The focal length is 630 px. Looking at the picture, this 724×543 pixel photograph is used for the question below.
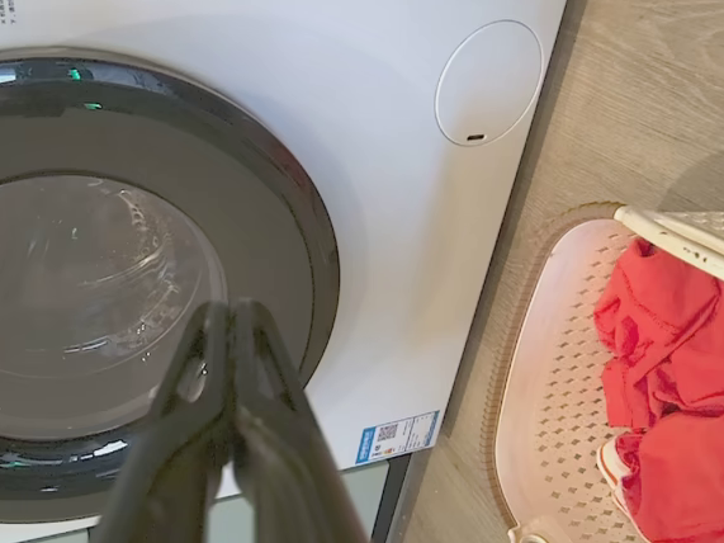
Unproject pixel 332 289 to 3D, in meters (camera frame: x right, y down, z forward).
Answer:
(-0.029, 0.017, 0.589)

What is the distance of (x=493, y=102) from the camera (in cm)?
59.3

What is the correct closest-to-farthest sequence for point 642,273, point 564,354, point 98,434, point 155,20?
point 155,20
point 642,273
point 564,354
point 98,434

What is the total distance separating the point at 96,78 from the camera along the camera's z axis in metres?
0.382

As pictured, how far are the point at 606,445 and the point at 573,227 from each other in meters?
0.222

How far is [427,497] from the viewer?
970 mm

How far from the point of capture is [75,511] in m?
0.603

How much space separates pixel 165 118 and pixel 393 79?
20.4 cm

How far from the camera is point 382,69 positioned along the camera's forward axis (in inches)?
20.50

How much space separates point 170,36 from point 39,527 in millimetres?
546

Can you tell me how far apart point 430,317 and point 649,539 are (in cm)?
28.1

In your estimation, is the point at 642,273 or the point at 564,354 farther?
the point at 564,354

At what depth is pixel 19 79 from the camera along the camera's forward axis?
1.181ft

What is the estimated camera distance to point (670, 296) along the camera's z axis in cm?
45.5

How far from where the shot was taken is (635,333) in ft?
1.621

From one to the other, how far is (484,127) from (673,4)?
0.169 m

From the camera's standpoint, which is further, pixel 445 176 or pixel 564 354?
pixel 445 176

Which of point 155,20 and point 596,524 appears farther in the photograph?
point 596,524

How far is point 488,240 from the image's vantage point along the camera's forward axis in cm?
69.3

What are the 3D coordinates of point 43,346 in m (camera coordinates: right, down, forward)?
(-0.298, 0.074, 0.552)

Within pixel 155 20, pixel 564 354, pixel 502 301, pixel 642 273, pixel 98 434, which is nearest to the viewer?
pixel 155 20

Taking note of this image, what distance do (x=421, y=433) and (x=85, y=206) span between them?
52.6cm

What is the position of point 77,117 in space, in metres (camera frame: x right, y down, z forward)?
(-0.193, -0.105, 0.396)
